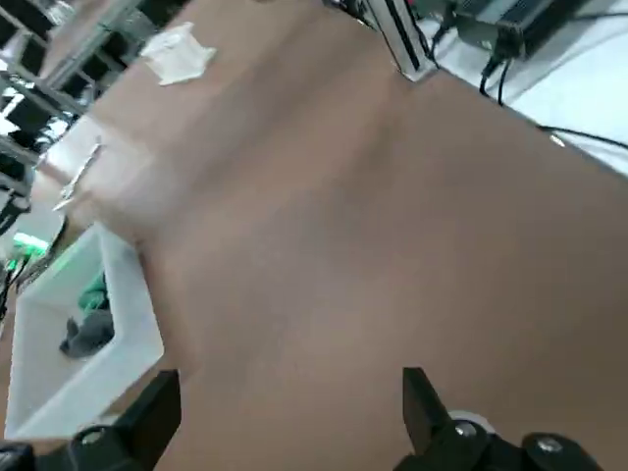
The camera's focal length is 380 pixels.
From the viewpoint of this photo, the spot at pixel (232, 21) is 1111 millimetres away.
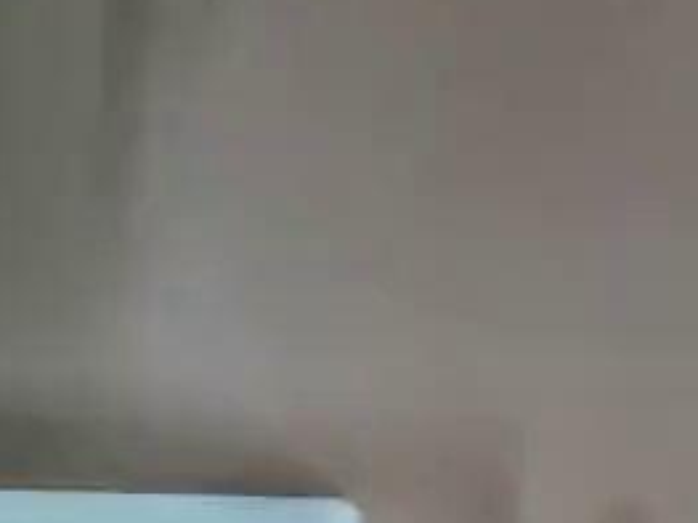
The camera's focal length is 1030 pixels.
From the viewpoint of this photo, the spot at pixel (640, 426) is 455 millimetres away.
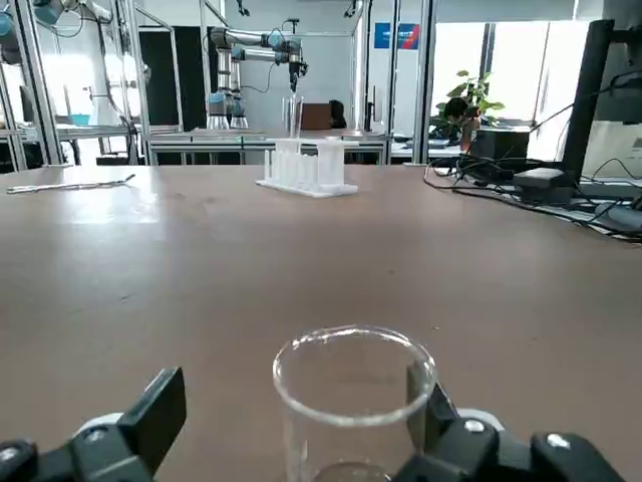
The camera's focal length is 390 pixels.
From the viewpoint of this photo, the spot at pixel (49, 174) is 985 millimetres away.
